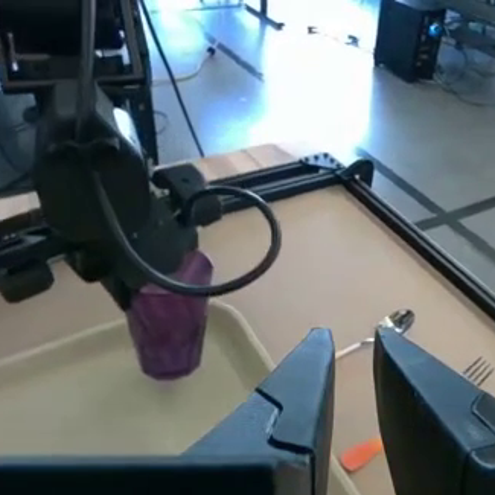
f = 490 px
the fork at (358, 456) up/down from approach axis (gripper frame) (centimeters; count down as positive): 29.8
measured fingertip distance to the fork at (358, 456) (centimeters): 43.3
